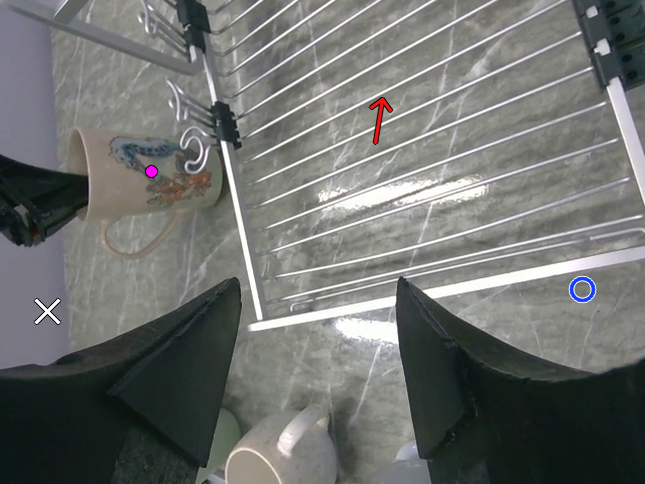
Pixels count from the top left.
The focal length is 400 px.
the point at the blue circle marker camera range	28.2 cm.
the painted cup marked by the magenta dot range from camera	41.1 cm.
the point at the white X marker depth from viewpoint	71.4 cm.
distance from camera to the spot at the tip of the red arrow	36.0 cm.
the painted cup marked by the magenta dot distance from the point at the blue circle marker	40.4 cm.
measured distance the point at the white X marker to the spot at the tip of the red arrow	71.4 cm.
